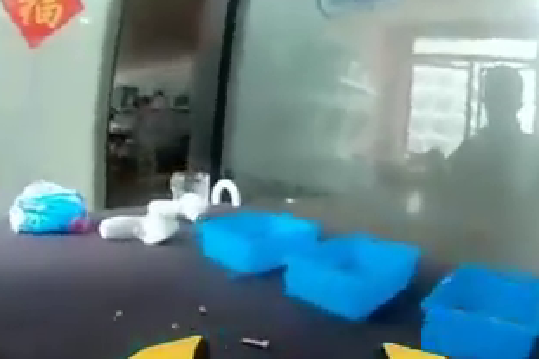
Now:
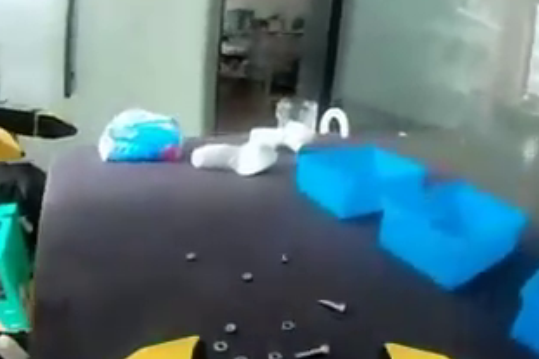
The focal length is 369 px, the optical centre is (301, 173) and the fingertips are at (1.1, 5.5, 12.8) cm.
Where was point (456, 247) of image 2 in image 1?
[358, 284]
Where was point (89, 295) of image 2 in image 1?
[31, 351]
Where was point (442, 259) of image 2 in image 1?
[346, 296]
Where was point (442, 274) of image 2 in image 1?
[349, 309]
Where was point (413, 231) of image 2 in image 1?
[316, 276]
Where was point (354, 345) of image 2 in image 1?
out of view
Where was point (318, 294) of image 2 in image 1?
[241, 335]
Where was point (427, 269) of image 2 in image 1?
[333, 307]
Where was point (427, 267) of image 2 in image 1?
[333, 305]
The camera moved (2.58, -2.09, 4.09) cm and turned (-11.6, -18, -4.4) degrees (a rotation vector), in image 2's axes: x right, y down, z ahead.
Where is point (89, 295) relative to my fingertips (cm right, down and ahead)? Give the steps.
Match in image 1: (31, 351)
Lens distortion: too large to triangulate
Depth by eye ≈ 26.2 cm
Right of the camera ≈ -18.0 cm
Down from the camera ≈ 10.4 cm
Offset = (right, down, depth) − fingertips = (-18.0, 10.4, 26.2) − (1.1, 5.5, 12.8) = (-19.1, 4.9, 13.4) cm
Between the fingers? no
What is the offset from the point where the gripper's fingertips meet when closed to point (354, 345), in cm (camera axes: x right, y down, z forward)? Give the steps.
Match in image 1: out of view, so can't triangulate
Depth by eye ≈ 25.5 cm
Right of the camera ≈ 4.0 cm
Down from the camera ≈ 13.1 cm
Offset = (right, down, depth) − fingertips = (4.0, 13.1, 25.5) − (1.1, 5.5, 12.8) = (2.9, 7.6, 12.7) cm
Between the fingers? no
